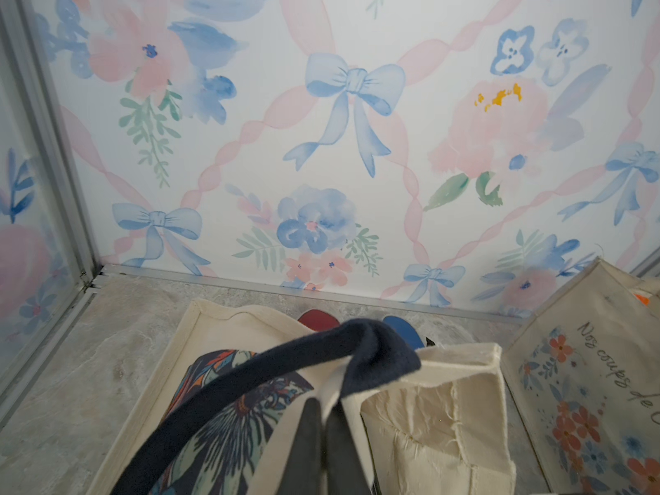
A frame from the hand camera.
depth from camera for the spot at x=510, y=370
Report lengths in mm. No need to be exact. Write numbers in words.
Five hundred fifty millimetres.
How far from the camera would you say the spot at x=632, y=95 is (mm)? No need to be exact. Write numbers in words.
Four hundred fifty-five millimetres.
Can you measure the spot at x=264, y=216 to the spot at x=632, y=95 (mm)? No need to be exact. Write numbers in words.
Six hundred twenty-three millimetres.
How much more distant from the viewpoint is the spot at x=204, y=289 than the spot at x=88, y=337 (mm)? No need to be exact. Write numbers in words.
One hundred twenty millimetres.
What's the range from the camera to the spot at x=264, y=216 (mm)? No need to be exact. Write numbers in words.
Four hundred ninety-seven millimetres.
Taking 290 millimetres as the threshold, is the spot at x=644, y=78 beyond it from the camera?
Yes.
